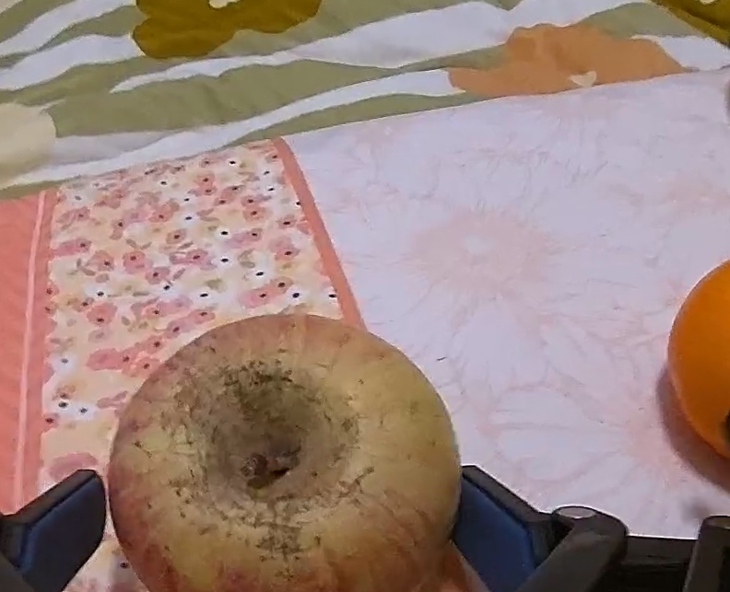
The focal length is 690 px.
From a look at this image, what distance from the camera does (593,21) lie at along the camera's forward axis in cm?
77.7

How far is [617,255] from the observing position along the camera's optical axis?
0.786ft

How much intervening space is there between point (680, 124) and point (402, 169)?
0.145 m

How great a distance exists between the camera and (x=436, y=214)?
0.260 meters

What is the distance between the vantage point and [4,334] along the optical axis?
22.3cm

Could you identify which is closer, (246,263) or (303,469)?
(303,469)

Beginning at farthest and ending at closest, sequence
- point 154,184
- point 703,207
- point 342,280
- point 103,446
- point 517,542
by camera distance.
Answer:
point 154,184, point 703,207, point 342,280, point 103,446, point 517,542

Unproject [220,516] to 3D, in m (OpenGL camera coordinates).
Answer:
(-0.024, -0.037, -0.109)

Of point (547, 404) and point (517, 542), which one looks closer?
point (517, 542)

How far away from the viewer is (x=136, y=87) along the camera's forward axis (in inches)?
28.94

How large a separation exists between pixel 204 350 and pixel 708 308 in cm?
12.8

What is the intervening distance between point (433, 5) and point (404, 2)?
1.41 inches

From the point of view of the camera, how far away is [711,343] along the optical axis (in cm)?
16.1

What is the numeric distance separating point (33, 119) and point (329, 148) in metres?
0.523

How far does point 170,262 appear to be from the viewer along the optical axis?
0.817 feet

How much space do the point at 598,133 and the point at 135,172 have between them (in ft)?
0.699

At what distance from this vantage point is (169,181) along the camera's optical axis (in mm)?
288

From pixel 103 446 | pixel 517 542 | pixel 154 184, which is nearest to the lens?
pixel 517 542

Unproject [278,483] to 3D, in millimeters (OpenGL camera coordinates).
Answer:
(-15, -32, -115)

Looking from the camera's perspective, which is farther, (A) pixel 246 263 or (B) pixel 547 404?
(A) pixel 246 263

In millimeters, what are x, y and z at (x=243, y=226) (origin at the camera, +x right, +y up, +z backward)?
(-47, 27, -263)

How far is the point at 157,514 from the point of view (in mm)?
111

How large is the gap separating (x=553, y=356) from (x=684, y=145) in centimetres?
15.2
